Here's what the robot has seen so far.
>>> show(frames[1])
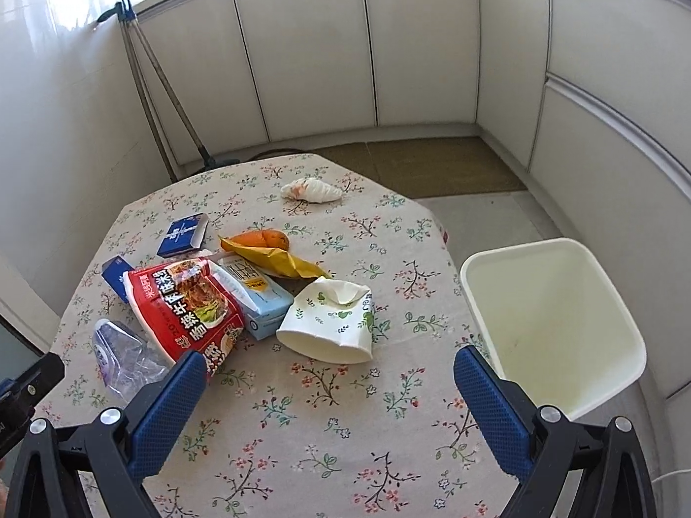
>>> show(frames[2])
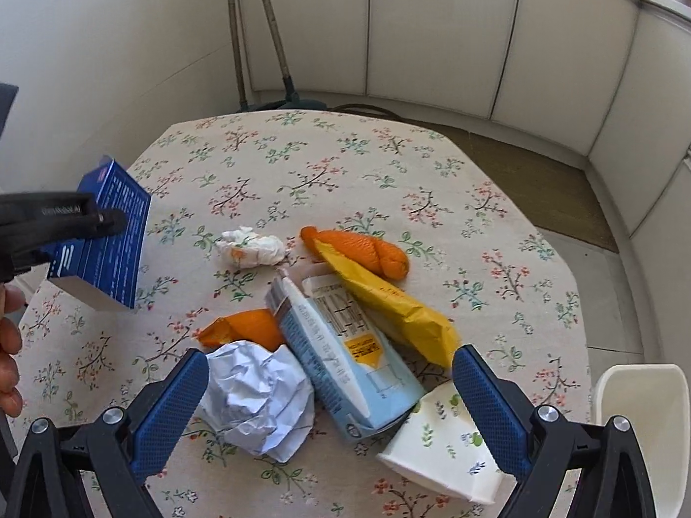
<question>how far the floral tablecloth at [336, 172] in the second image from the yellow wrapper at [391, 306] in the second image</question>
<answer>19.7 centimetres</answer>
